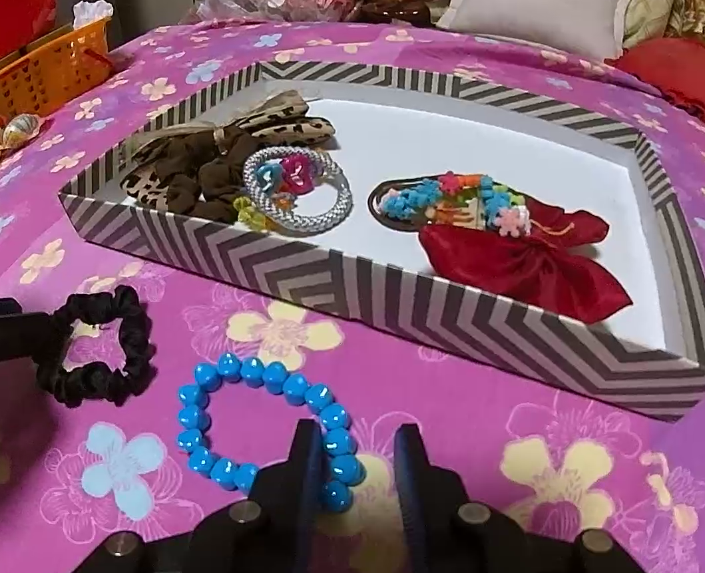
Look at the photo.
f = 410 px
The camera's distance to point (x=181, y=444) comes out to twelve centimetres.
Point (x=335, y=440) and point (x=459, y=46) differ in depth, and the closer of them is point (x=335, y=440).
The depth of point (x=626, y=349) is eleven centimetres.
From where the picture was taken, point (x=151, y=285) is about eighteen centimetres away.
Of point (x=38, y=497) and point (x=571, y=95), nearest the camera position is point (x=38, y=497).
The distance from point (x=459, y=46) to point (x=38, y=497) is fifty-six centimetres.
